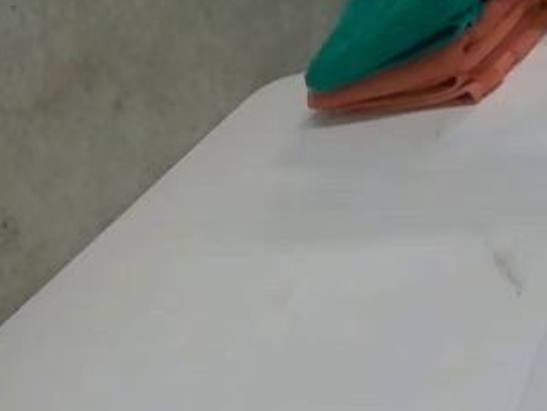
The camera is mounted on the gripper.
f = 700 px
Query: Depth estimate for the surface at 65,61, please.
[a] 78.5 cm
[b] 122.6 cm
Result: a
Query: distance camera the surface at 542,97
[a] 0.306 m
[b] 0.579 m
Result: b
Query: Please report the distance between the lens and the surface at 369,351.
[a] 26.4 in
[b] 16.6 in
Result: b
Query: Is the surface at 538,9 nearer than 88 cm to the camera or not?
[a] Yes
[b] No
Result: a
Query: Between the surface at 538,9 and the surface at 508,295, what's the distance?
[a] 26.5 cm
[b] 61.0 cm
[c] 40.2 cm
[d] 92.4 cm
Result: c
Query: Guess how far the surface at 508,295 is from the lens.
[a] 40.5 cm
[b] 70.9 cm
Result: a
